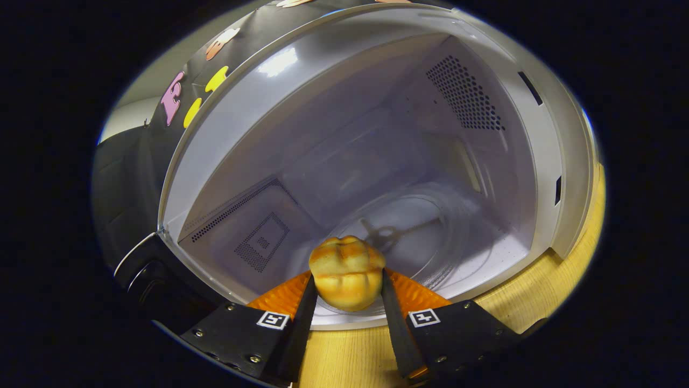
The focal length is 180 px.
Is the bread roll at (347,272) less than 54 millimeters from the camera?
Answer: No.
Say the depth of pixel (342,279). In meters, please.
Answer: About 0.110 meters.
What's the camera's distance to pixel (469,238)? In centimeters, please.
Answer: About 13.8 centimeters.
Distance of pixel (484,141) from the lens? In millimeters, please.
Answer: About 91 millimeters.
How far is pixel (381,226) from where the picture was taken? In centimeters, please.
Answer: About 24.8 centimeters.
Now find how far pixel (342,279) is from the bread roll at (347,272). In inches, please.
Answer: About 0.3 inches.
